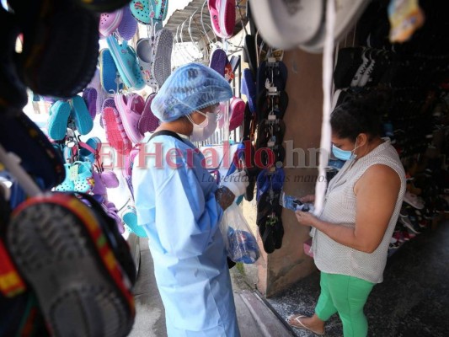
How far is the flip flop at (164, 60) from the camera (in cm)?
137.0
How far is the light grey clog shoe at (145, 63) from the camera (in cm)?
152.4
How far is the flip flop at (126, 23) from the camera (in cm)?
136.2
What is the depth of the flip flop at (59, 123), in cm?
129.5
